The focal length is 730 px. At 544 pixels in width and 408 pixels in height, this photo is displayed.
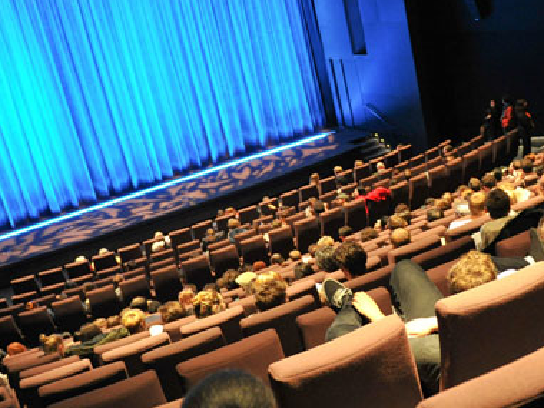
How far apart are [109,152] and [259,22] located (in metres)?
4.82

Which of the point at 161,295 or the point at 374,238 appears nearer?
the point at 374,238

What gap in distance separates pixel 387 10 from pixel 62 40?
288 inches

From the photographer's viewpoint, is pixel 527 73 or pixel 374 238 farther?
pixel 527 73

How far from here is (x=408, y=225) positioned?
7.32 metres

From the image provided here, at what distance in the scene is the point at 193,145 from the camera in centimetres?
1837

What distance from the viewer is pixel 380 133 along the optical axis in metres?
16.6

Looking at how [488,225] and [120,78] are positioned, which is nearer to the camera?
[488,225]

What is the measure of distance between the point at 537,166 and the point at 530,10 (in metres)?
5.92

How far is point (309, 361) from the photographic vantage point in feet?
5.96

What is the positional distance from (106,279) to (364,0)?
8782mm

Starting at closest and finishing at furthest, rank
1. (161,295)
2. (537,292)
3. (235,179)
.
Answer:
(537,292) < (161,295) < (235,179)

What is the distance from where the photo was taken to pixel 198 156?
1839 cm

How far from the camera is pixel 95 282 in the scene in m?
10.2

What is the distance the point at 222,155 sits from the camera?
60.6 ft

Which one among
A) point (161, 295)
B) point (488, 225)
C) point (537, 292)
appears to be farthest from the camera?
point (161, 295)

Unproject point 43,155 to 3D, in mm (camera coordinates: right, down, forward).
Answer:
(-4932, -1060, 17020)

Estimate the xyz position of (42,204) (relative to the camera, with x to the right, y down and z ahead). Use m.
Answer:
(-4.97, 0.01, 17.02)

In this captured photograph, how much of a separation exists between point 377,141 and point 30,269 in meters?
7.58

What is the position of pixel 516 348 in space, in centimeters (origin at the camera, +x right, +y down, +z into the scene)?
(70, 42, 200)

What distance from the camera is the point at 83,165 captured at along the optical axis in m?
17.4

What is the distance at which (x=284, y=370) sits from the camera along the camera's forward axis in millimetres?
1829

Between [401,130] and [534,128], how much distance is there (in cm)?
352
